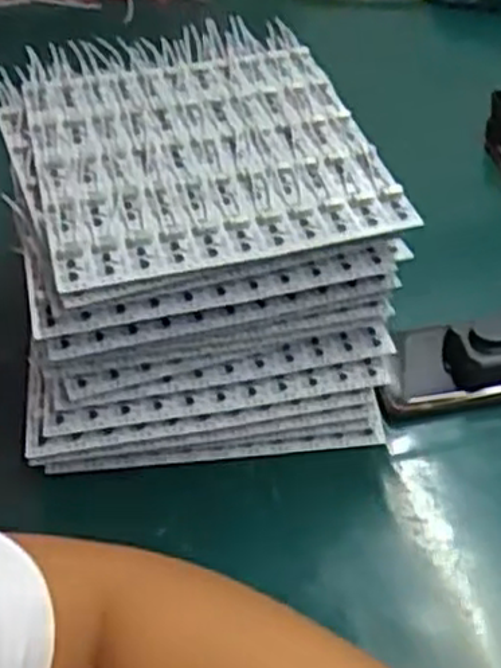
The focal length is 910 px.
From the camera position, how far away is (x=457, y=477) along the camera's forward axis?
0.517 meters

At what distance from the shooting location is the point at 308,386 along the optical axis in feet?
1.765

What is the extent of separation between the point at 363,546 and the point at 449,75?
836 mm

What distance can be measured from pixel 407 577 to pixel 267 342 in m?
0.159

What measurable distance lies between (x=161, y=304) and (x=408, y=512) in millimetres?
178

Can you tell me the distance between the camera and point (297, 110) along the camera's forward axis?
600 mm

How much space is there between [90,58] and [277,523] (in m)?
0.372

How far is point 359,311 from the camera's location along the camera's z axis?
53.7 centimetres

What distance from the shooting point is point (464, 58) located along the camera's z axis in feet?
3.685

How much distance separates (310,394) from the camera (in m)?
0.538

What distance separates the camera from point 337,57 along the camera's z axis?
1197 mm

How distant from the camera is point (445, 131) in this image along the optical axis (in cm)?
127.2

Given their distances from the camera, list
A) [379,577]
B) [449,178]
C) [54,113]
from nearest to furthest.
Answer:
[379,577]
[54,113]
[449,178]

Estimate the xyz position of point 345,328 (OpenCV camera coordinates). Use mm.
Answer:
(58, -3, 546)

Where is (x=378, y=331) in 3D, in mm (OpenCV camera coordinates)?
(78, -1, 553)

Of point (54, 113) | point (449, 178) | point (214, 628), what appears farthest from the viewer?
point (449, 178)

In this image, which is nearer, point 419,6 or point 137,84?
point 137,84

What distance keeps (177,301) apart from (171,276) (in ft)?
0.060

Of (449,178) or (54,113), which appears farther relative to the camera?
(449,178)

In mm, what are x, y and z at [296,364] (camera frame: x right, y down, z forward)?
(28, 19, 554)

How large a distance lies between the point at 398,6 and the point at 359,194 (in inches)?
26.28

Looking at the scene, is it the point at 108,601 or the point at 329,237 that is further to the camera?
the point at 329,237

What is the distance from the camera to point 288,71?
0.641 metres
